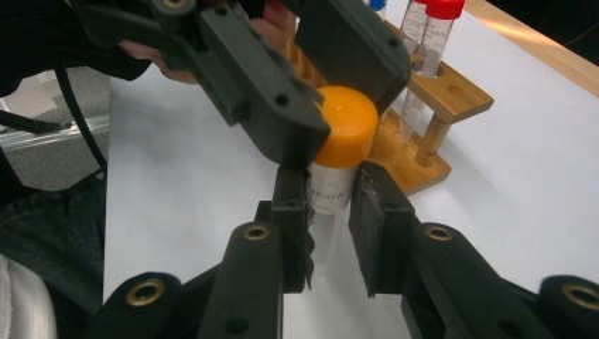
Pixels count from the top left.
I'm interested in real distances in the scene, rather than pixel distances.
| straight-line distance pixel [571, 24] to pixel [117, 238] | 62.5 inches |
| z offset pixel [117, 238] from pixel [368, 260] | 5.7 inches |
| additional distance pixel [571, 24] beyond pixel [119, 215] | 35.5 inches |
| pixel [540, 269] z-depth | 8.4 inches |
| viewer distance to pixel [67, 286] | 10.0 inches |
| pixel [565, 223] depth value | 9.3 inches |
| pixel [119, 215] / pixel [368, 260] distance | 8.9 inches |
